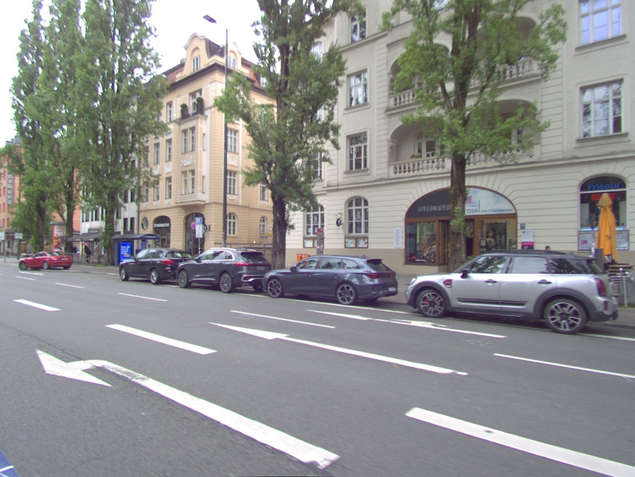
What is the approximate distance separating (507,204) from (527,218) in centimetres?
109

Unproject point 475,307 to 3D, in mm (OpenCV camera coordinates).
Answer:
(3466, 1478, 9029)

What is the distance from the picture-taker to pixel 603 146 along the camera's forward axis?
17839 mm

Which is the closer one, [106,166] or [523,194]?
[523,194]

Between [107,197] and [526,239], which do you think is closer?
[526,239]

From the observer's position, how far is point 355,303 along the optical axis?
1149 cm

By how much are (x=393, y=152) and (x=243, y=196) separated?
731 inches

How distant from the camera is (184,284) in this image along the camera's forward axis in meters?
15.8

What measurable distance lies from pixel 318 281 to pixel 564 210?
42.8ft

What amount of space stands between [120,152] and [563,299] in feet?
106

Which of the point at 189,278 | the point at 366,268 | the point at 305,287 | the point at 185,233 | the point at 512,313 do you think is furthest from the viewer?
the point at 185,233

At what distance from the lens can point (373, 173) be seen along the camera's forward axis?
24.5 meters

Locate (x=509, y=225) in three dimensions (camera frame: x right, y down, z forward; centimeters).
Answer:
(982, -67, 2118)

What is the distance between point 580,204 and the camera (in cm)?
1840

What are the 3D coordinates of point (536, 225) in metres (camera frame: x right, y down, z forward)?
(10.11, -0.58, 19.24)

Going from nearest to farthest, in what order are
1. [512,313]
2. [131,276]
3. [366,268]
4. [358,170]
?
1. [512,313]
2. [366,268]
3. [131,276]
4. [358,170]

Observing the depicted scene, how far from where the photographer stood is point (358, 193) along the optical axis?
983 inches

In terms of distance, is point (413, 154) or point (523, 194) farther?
point (413, 154)

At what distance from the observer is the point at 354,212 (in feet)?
83.4

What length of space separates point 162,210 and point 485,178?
32.3 m

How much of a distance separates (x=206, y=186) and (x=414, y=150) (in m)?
20.2

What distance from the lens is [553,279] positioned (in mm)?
8206

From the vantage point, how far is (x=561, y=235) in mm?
18640
